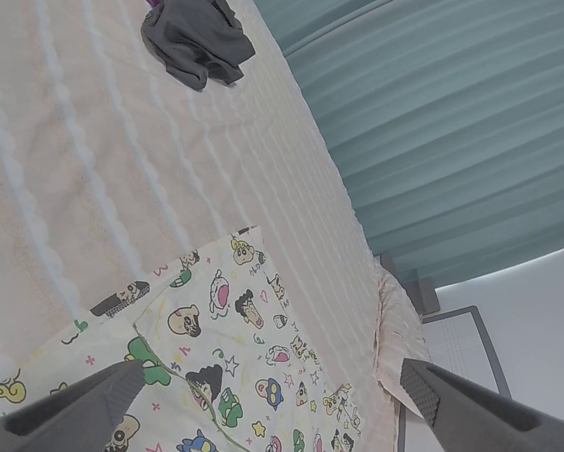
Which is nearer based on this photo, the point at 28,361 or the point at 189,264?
the point at 28,361

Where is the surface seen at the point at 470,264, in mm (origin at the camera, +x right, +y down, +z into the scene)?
(1222, 242, 1583)

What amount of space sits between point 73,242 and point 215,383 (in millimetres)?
201

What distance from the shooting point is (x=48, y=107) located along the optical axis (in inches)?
8.21

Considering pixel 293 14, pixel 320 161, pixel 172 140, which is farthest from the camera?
pixel 293 14

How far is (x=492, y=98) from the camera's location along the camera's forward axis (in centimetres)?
118.9

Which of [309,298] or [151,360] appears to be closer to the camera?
[151,360]

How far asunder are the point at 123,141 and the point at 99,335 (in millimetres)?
216

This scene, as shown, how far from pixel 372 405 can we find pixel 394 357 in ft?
0.674

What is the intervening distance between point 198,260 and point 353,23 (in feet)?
5.157

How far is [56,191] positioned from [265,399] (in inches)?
13.91

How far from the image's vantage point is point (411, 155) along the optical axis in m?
1.454

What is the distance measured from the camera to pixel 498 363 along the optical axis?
3.023 feet

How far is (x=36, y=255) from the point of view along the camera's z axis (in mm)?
173

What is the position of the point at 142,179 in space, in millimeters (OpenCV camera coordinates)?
(-162, -54, 297)

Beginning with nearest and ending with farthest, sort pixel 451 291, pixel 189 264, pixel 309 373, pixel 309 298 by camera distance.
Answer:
pixel 189 264 → pixel 309 373 → pixel 309 298 → pixel 451 291

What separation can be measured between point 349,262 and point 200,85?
2.439ft

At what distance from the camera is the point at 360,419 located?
1.876 ft

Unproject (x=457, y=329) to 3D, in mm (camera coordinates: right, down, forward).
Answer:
(903, 525, 1231)

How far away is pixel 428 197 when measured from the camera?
59.46 inches

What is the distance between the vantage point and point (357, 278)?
992 millimetres

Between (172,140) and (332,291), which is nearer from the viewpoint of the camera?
(172,140)

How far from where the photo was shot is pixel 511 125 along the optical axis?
1200 mm
